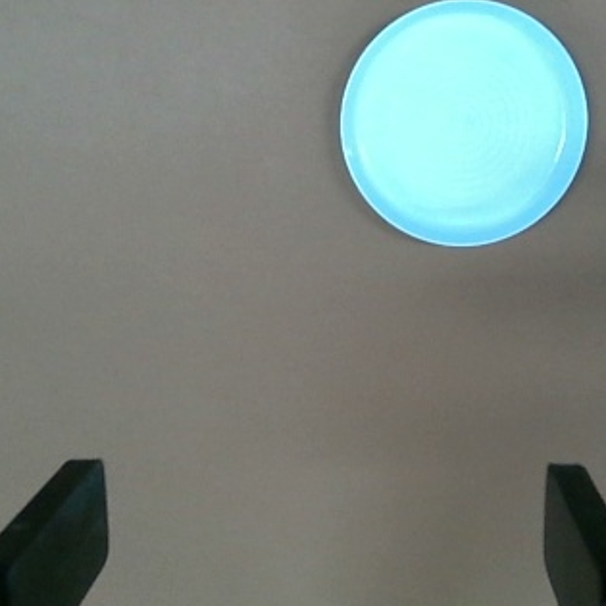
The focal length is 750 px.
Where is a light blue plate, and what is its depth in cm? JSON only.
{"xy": [466, 101], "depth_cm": 57.4}
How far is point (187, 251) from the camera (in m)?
0.60
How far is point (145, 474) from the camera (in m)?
0.64
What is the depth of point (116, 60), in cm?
58.1
